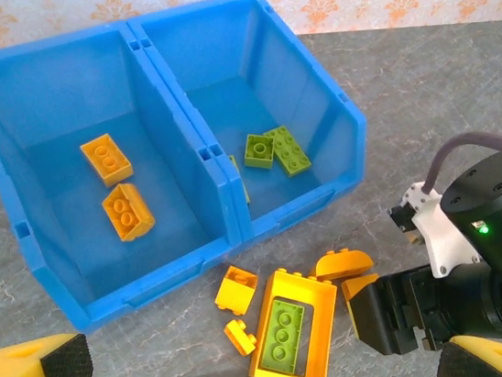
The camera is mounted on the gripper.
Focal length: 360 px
Query: What is the full left/right, up/down, forward/back move of the jaws toward the blue bin at (153, 59) in m?
Result: 0.105 meters to the left / 0.060 meters up / 0.292 meters forward
Query: How far do the arm's fingertips sit from the green brick at (289, 153) in m?
Result: approximately 0.358 meters
